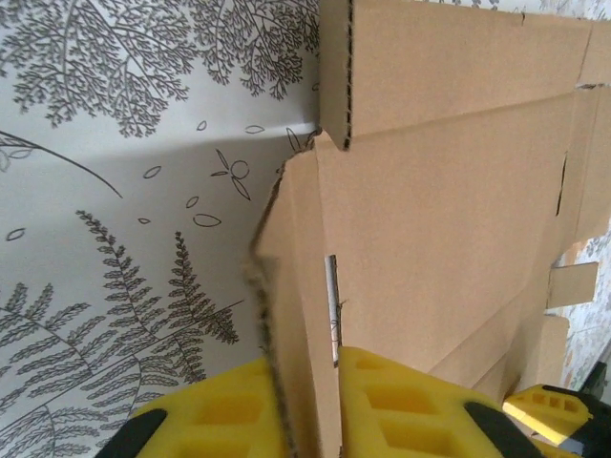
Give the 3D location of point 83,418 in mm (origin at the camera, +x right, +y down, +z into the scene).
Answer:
(-68, 57, 112)

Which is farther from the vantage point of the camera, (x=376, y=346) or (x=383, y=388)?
(x=376, y=346)

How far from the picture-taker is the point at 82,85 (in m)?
0.10

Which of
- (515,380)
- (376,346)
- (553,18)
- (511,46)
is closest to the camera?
(376,346)

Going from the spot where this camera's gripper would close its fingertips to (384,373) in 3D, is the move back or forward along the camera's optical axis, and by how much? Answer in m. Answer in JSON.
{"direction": "back", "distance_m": 0.018}

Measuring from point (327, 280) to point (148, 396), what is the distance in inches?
3.08

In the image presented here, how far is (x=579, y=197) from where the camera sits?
36.8 centimetres

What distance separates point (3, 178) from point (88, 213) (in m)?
0.02

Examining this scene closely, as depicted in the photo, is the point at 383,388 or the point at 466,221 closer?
the point at 383,388

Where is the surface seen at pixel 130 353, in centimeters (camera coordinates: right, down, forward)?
(-5.7, 3.9, 11.7)

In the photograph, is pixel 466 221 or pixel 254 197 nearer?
pixel 254 197

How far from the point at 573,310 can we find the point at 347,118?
0.45m

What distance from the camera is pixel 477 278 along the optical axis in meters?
0.25

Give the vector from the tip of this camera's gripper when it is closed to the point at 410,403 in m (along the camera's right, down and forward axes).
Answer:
(0.018, -0.001, -0.023)

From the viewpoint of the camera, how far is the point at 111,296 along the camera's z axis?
11.1cm

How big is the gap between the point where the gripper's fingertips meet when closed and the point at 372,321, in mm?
95

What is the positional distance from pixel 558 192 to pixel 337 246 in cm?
27.1

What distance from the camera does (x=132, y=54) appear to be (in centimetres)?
10.3

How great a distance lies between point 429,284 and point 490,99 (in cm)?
11.3

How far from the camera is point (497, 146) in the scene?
0.764 ft

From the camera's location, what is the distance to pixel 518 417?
13.31 inches

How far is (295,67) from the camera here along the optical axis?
137mm

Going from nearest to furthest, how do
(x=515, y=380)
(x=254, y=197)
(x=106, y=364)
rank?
(x=106, y=364) → (x=254, y=197) → (x=515, y=380)

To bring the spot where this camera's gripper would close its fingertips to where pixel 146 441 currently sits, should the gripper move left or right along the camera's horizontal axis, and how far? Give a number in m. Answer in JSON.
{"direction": "left", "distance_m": 0.027}

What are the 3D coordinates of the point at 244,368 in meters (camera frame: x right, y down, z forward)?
(-0.014, 0.030, 0.080)

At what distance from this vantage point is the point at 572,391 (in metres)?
0.32

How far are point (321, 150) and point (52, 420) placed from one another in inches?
4.80
